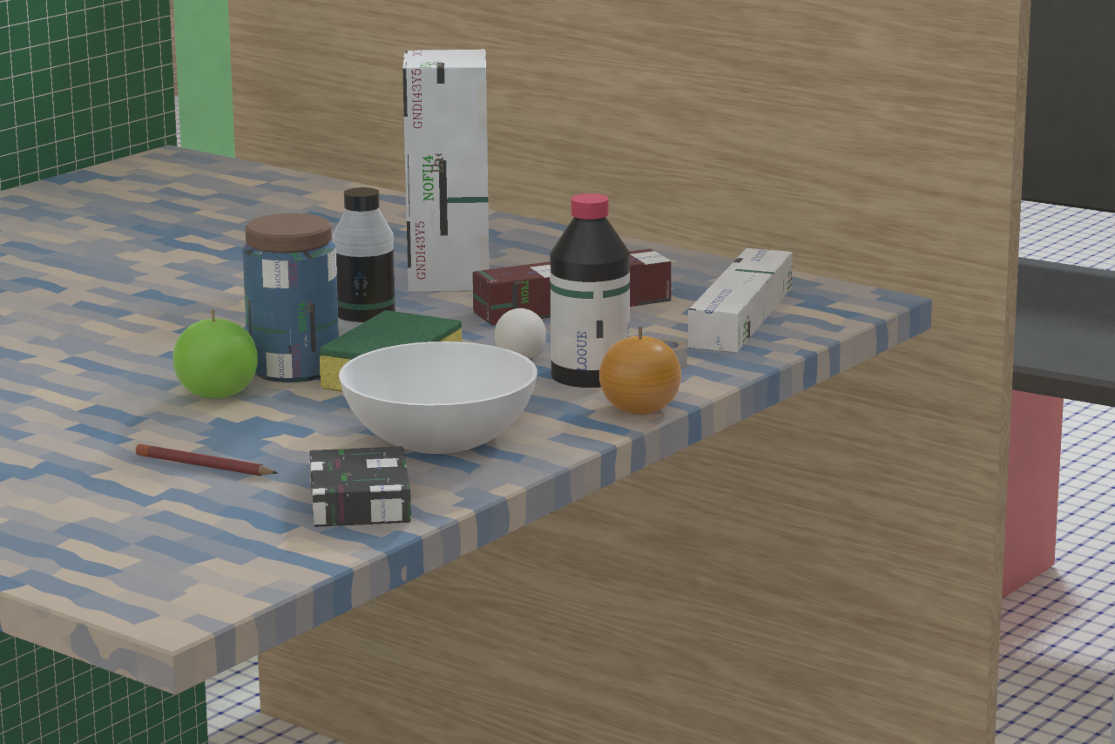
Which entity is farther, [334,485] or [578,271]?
[578,271]

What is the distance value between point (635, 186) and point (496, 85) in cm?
19.5

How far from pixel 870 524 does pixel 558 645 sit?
452 mm

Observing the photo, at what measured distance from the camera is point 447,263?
8.099 ft

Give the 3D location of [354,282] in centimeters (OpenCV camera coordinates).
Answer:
(-17.1, -7.5, 233.4)

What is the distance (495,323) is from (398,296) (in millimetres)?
124

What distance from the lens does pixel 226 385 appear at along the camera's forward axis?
85.87 inches

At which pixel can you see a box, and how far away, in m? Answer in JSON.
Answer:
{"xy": [360, 486], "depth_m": 1.948}

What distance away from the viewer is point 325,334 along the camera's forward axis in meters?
2.237

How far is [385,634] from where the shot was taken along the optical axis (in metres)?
3.167

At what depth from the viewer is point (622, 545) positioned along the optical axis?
291.0 centimetres

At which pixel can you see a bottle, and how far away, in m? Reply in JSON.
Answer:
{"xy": [587, 293], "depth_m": 2.199}

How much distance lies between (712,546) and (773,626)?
0.338ft

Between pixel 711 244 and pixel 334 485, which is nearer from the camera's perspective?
pixel 334 485

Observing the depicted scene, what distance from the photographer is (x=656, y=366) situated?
2134 millimetres

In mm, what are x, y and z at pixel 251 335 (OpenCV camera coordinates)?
(-248, -29, 2240)

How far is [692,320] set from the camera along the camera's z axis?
2309 mm

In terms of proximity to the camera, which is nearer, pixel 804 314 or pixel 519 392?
pixel 519 392

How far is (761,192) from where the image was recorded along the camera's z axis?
8.794 feet
